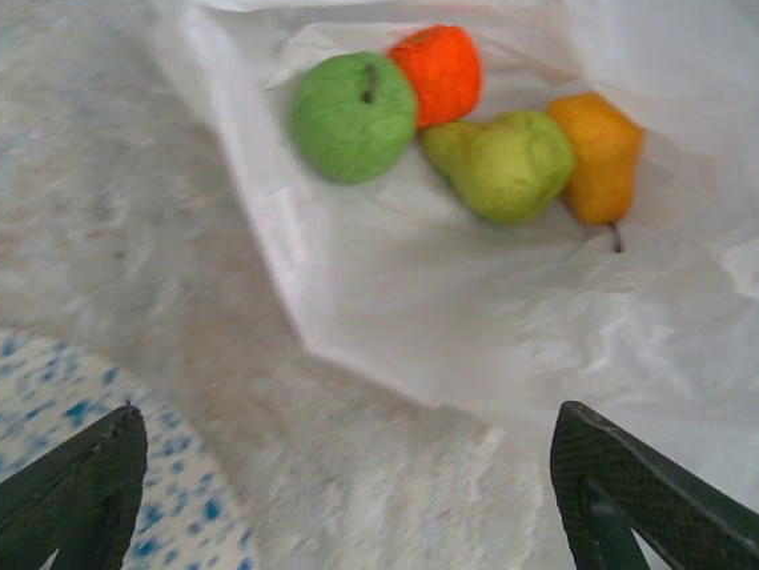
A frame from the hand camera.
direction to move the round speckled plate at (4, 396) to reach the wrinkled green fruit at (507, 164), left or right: right
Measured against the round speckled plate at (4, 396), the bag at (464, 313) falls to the right in the image.
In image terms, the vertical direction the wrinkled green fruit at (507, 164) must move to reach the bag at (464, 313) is down.
